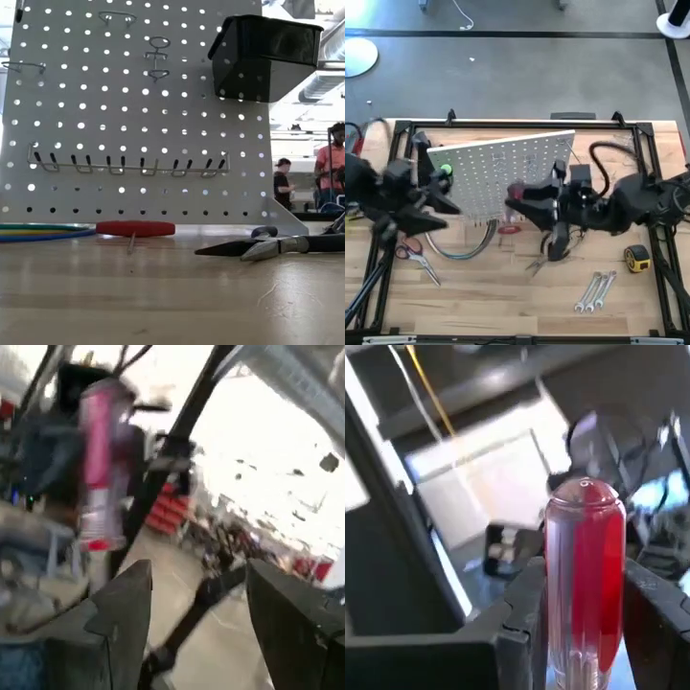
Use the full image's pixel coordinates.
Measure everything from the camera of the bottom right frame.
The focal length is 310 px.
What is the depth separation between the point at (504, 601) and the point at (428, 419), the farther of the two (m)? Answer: 3.00 m.
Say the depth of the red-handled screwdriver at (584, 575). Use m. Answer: 0.09 m.
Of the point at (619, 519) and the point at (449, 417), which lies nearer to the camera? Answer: The point at (619, 519).
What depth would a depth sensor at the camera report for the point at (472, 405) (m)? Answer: 3.08 m.
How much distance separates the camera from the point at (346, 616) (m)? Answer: 2.71 m.
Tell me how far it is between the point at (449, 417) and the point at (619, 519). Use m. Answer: 3.24 m.
